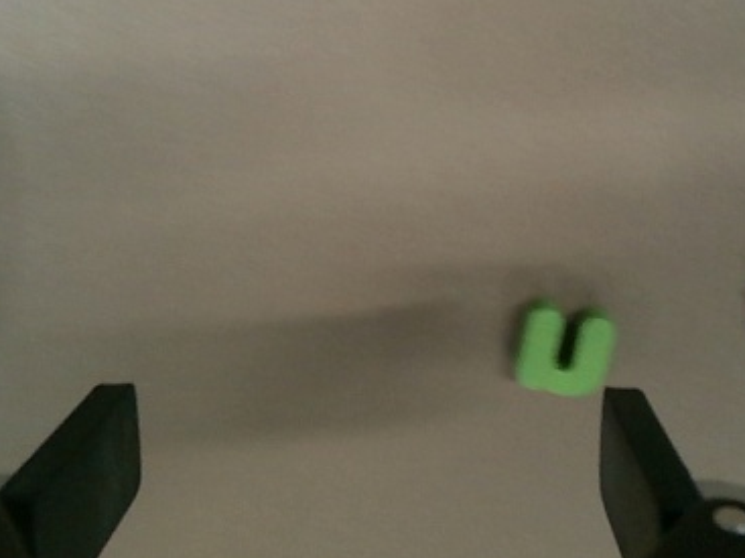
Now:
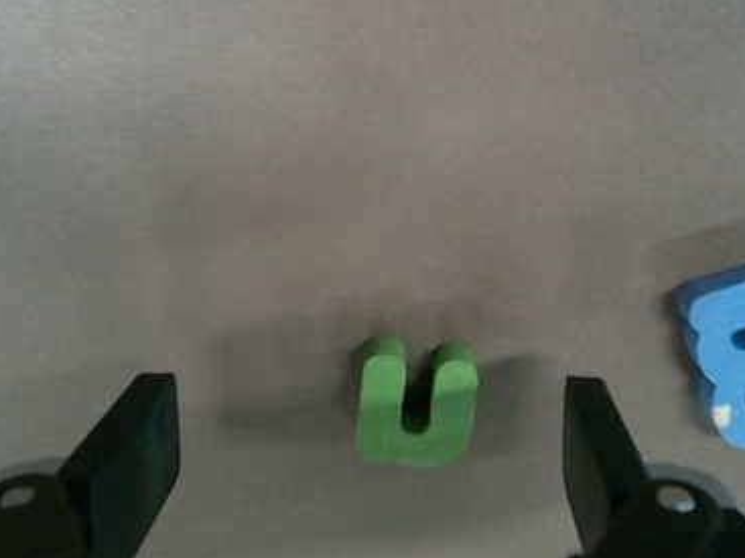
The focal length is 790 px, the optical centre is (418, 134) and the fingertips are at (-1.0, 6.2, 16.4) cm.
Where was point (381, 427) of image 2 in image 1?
[537, 364]
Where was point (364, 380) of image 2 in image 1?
[526, 327]
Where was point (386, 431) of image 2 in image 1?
[541, 367]
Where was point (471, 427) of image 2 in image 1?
[608, 368]
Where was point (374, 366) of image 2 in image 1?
[536, 317]
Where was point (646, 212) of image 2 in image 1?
[737, 221]
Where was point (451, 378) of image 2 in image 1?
[595, 332]
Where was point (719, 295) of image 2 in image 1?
out of view
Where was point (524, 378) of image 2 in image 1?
[643, 337]
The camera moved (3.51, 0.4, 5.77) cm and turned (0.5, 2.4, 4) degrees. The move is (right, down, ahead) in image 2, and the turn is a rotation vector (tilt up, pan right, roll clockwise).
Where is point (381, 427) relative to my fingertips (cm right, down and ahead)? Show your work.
Match in image 1: (537, 364)
Lens distortion: small
Corrected for the turn = (537, 364) rotated by (-0.5, -2.4, -4) degrees = (520, 362)
Shift in x = 520 - 381 = 139 px
Pixels from centre = 520 - 418 = 102 px
Depth = (focal length * move right - pixels from centre * move ahead) / shift = (790 * 3.51 - 102 * 5.77) / 139 = (2772.9 - 588.54) / 139 = 2184.36 / 139 = 15.7 cm
Right of the camera = (x - centre x) * depth / focal length = (381 - 418) * 15.7 / 790 = -0.7 cm
Down from the camera = (y - centre y) * depth / focal length = (427 - 134) * 15.7 / 790 = 5.8 cm
Offset = (right, down, depth) - fingertips = (-0.7, 5.8, 15.7) - (-1.0, 6.2, 16.4) = (0.3, -0.4, -0.7) cm
Between the fingers? yes
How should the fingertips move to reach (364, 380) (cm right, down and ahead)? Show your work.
Match in image 1: (526, 327)
Lens distortion: small
Corrected for the turn = (526, 327) rotated by (-0.5, -2.4, -4) degrees = (506, 326)
Shift in x = 506 - 364 = 142 px
Pixels from centre = 506 - 418 = 88 px
Depth = (focal length * move right - pixels from centre * move ahead) / shift = (790 * 3.51 - 88 * 5.77) / 142 = (2772.9 - 507.76) / 142 = 2265.14 / 142 = 16.0 cm
Right of the camera = (x - centre x) * depth / focal length = (364 - 418) * 16.0 / 790 = -1.1 cm
Down from the camera = (y - centre y) * depth / focal length = (380 - 134) * 16.0 / 790 = 5.0 cm
Offset = (right, down, depth) - fingertips = (-1.1, 5.0, 16.0) - (-1.0, 6.2, 16.4) = (-0.1, -1.2, -0.4) cm
Between the fingers? maybe
